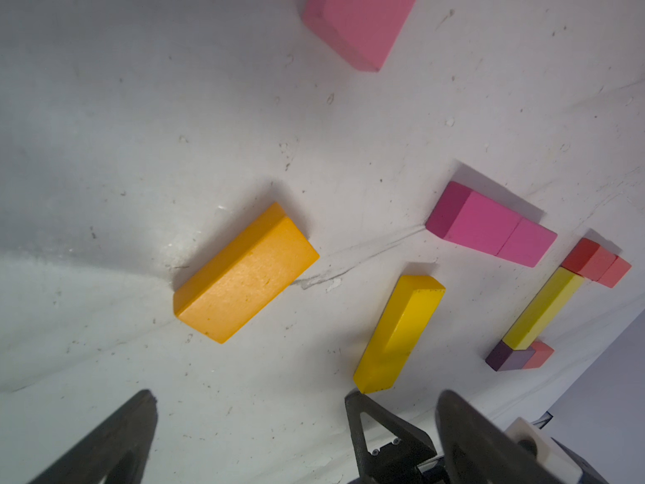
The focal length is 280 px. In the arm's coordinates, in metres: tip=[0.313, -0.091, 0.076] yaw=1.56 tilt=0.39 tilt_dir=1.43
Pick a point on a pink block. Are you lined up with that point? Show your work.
Pink block: at (469, 220)
Where the gripper would land: (262, 313)
Offset right in the image ≈ 0.118 m
Offset up in the image ≈ 0.025 m
Image right, in the arm's axes = (cos(yaw), sin(yaw)) = (cos(1.56), sin(1.56)) = (0.011, 1.000)
Image up, in the arm's axes = (-sin(yaw), cos(yaw)) = (-1.000, 0.011)
Move = offset right * image right + offset up * image up = 0.118 * (0.011, 1.000) + 0.025 * (-1.000, 0.011) = (-0.024, 0.118) m
New position = tip + move = (0.313, -0.091) + (-0.024, 0.118) = (0.289, 0.027) m
Distance to move = sqrt((-0.024)^2 + 0.118^2) = 0.120 m
Lined up (within 0.02 m)? 0.120 >= 0.02, so no
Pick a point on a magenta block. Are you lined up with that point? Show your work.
Magenta block: at (529, 241)
Where the gripper would land: (262, 313)
Offset right in the image ≈ 0.187 m
Offset up in the image ≈ -0.002 m
Image right, in the arm's axes = (cos(yaw), sin(yaw)) = (cos(1.56), sin(1.56)) = (0.011, 1.000)
Image up, in the arm's axes = (-sin(yaw), cos(yaw)) = (-1.000, 0.011)
Move = offset right * image right + offset up * image up = 0.187 * (0.011, 1.000) + (-0.002) * (-1.000, 0.011) = (0.004, 0.187) m
New position = tip + move = (0.313, -0.091) + (0.004, 0.187) = (0.317, 0.096) m
Distance to move = sqrt(0.004^2 + 0.187^2) = 0.187 m
Lined up (within 0.02 m)? 0.187 >= 0.02, so no
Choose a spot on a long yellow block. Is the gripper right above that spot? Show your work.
Long yellow block: at (555, 295)
Where the gripper would land: (262, 313)
Offset right in the image ≈ 0.284 m
Offset up in the image ≈ -0.082 m (measured in the arm's xy plane; from this camera angle, the point appears above the landing spot)
Image right, in the arm's axes = (cos(yaw), sin(yaw)) = (cos(1.56), sin(1.56)) = (0.011, 1.000)
Image up, in the arm's axes = (-sin(yaw), cos(yaw)) = (-1.000, 0.011)
Move = offset right * image right + offset up * image up = 0.284 * (0.011, 1.000) + (-0.082) * (-1.000, 0.011) = (0.085, 0.283) m
New position = tip + move = (0.313, -0.091) + (0.085, 0.283) = (0.398, 0.192) m
Distance to move = sqrt(0.085^2 + 0.283^2) = 0.295 m
Lined up (within 0.02 m)? 0.295 >= 0.02, so no
